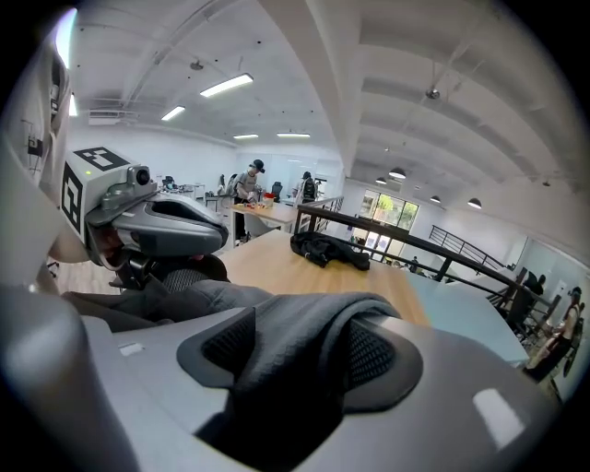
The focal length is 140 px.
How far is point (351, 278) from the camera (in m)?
0.79
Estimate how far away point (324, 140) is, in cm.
475.2
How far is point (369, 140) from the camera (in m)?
3.98
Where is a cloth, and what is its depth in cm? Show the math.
Pixel: (318, 248)
Endpoints: (290, 239), (369, 266)
Apparent size = √((369 - 290)² + (266 - 239)²) = 83 px
Real size ≈ 57.4 cm
Depth = focal length × real size / apparent size = 140 × 57.4 / 83 = 96.8 cm
